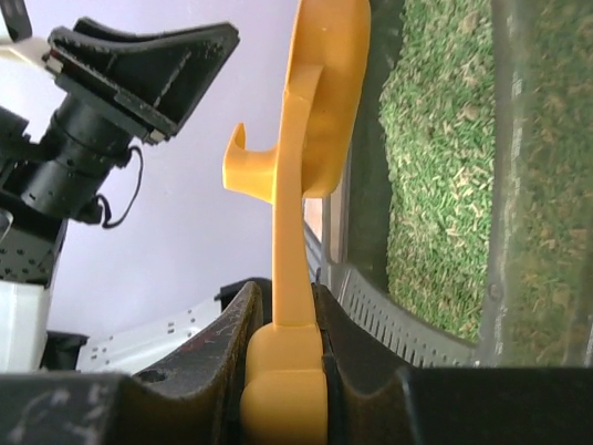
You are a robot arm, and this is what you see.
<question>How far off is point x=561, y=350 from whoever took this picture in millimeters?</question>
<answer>141</answer>
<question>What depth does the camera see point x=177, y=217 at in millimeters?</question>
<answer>797</answer>
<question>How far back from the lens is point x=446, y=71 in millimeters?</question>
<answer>297</answer>
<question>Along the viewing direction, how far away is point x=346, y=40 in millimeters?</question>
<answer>167</answer>
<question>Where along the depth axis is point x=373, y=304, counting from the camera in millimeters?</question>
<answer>305</answer>
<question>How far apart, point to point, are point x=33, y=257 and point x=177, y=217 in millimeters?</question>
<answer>423</answer>
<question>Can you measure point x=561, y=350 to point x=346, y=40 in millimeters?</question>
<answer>134</answer>
